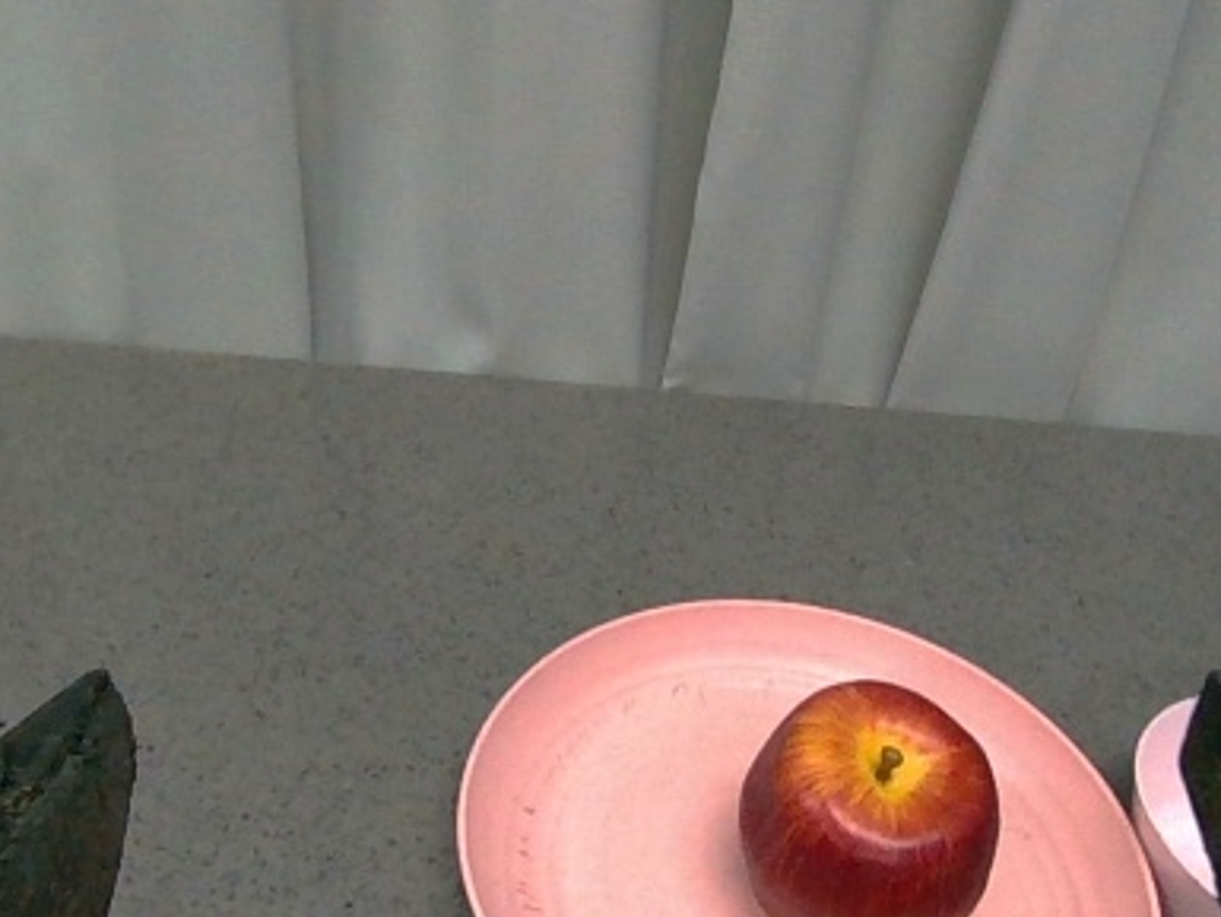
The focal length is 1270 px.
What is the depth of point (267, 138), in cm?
66.6
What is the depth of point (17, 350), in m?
0.738
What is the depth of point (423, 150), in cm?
66.7
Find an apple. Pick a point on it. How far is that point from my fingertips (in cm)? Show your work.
Where the fingertips would meet: at (655, 712), depth ~ 10.2 cm
Apple: at (870, 804), depth ~ 37.1 cm
Forward = object depth - fingertip depth = 37.1 - 10.2 = 26.9 cm
Right of the fingertips ~ 9.1 cm
Down from the fingertips ~ 7.6 cm
Straight-line distance = sqrt(forward**2 + right**2 + down**2) = sqrt(26.9**2 + 9.1**2 + 7.6**2) = 29.4 cm
